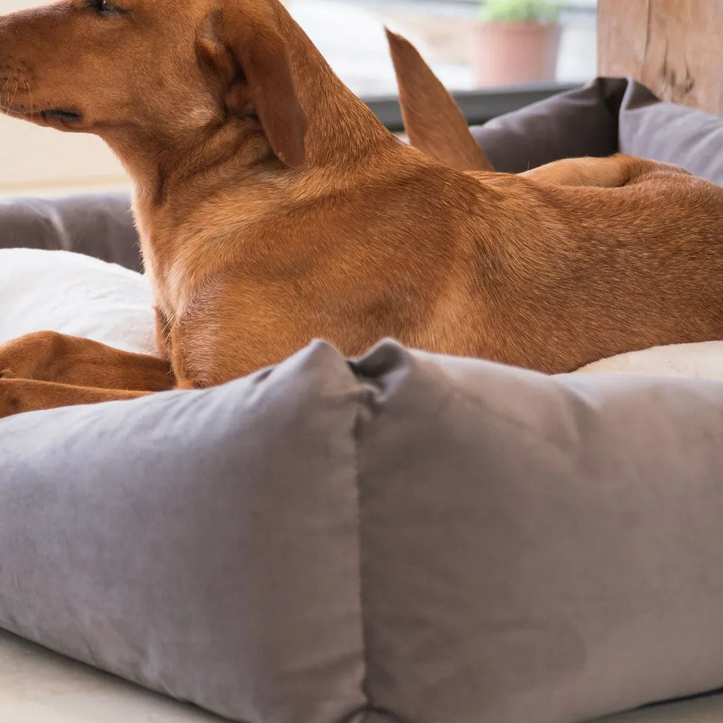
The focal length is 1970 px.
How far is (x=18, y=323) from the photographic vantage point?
2819 millimetres

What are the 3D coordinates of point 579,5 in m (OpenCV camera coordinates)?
(1.02, -1.67, 9.22)

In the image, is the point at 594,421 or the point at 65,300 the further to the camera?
the point at 65,300

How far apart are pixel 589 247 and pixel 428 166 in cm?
22

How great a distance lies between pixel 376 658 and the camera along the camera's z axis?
1768 mm

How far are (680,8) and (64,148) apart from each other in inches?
99.1

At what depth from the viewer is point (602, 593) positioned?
181 cm

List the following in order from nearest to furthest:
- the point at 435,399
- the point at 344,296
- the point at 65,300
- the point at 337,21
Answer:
the point at 435,399, the point at 344,296, the point at 65,300, the point at 337,21

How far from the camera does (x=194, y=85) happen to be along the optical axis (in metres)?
2.30

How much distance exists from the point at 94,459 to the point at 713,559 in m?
0.59

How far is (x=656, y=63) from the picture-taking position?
4.09 metres

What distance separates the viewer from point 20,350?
7.37ft

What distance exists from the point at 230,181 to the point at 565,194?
0.45 meters

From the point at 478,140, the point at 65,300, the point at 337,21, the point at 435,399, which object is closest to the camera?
the point at 435,399

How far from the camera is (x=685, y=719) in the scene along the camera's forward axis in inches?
75.0

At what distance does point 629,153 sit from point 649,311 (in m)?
1.26

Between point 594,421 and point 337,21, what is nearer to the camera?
point 594,421

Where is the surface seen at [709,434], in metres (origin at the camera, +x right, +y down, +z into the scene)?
(0.33, 0.07, 1.89)

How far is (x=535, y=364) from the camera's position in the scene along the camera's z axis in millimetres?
2341

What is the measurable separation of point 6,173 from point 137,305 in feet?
10.6

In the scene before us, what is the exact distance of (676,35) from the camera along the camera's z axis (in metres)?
4.02

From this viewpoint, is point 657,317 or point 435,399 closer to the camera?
point 435,399

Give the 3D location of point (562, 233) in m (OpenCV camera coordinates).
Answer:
(0.24, -0.16, 2.40)
